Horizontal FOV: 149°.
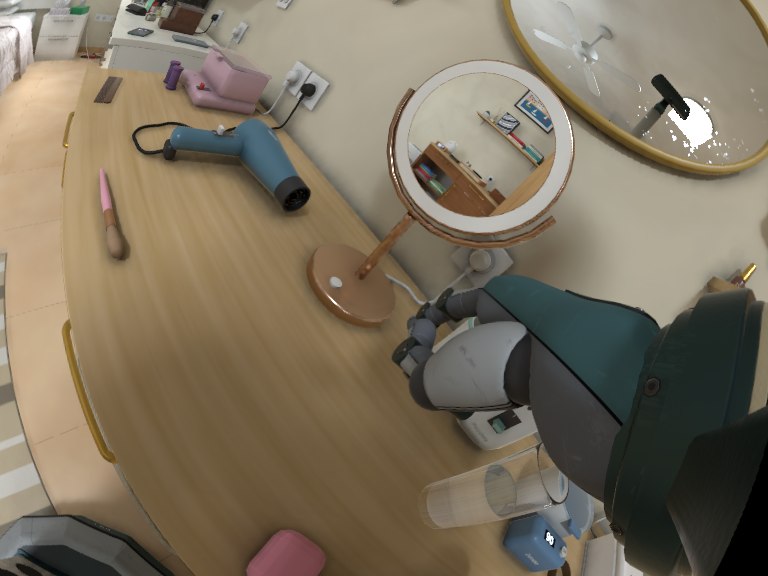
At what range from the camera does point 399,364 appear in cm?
14.5

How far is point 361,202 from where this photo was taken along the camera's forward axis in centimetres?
61.4

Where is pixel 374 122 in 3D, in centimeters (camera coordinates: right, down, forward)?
(-2.0, -34.8, 55.5)

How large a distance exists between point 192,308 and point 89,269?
0.410 ft

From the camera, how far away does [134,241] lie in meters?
0.24

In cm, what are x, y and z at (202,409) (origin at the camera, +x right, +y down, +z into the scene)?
(-15.4, 10.3, 20.3)

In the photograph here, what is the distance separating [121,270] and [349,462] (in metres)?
0.30

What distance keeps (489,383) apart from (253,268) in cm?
32.9

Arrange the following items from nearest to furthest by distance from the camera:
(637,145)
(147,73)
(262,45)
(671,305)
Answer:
(637,145) → (671,305) → (147,73) → (262,45)

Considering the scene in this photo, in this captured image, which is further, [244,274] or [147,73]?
[147,73]

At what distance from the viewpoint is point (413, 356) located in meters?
0.13

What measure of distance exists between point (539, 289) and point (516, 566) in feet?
1.46

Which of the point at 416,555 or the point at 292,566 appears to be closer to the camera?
the point at 292,566

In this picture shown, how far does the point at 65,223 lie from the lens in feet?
0.60

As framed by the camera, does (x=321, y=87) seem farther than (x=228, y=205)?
Yes

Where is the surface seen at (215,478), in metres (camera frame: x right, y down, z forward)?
(-0.133, 0.150, 0.173)

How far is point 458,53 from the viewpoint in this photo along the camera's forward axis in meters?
0.43

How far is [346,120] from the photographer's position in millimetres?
589

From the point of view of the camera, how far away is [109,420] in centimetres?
14.0

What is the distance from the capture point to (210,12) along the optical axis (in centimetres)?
84.9

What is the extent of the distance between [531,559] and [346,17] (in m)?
1.13

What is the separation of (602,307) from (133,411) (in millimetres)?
288

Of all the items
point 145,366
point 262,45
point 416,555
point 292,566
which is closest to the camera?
point 292,566
